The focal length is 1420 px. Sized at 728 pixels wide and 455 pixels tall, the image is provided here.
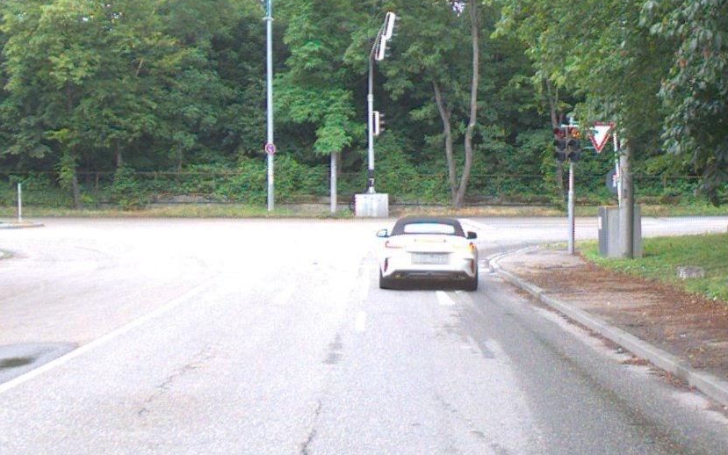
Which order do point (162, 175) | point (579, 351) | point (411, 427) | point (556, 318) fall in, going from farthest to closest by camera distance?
1. point (162, 175)
2. point (556, 318)
3. point (579, 351)
4. point (411, 427)

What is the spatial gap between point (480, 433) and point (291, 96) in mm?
53172

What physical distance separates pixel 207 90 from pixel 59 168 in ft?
28.8

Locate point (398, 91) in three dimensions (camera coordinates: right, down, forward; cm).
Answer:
(151, -560, 6153)

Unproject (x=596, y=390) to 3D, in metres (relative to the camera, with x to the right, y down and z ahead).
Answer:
(2.02, 1.35, 12.20)

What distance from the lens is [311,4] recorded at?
62334 mm

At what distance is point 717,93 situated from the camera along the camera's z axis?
19306mm

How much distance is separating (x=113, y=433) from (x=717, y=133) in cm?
1169

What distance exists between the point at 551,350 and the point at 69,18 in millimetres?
44947

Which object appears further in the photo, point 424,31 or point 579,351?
point 424,31

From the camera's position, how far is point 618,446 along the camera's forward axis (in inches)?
376

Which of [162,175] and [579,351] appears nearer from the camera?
[579,351]

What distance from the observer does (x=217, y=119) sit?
65.7 meters

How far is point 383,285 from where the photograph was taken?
27.2m

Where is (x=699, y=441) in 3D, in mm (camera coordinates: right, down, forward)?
(2267, 1379, 9466)

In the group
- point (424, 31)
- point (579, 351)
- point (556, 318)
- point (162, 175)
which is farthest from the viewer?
point (162, 175)

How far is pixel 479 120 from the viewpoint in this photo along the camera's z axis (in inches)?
2461

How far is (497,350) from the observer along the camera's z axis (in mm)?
15902

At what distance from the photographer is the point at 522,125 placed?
2537 inches

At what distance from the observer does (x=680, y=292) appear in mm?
23116

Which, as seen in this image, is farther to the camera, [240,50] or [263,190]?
[240,50]

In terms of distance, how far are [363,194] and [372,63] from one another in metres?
5.35

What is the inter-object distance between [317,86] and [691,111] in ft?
148
